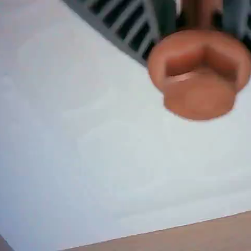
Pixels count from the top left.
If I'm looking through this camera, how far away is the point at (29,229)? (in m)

Approximately 0.208 m.

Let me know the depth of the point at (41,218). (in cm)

Roughly 21.5 cm from the viewpoint.

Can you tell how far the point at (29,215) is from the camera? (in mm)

213 mm.

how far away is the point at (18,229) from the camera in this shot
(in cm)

20.6 cm, roughly.

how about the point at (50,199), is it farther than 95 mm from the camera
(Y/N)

Y.

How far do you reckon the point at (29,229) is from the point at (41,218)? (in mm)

Just about 12 mm.

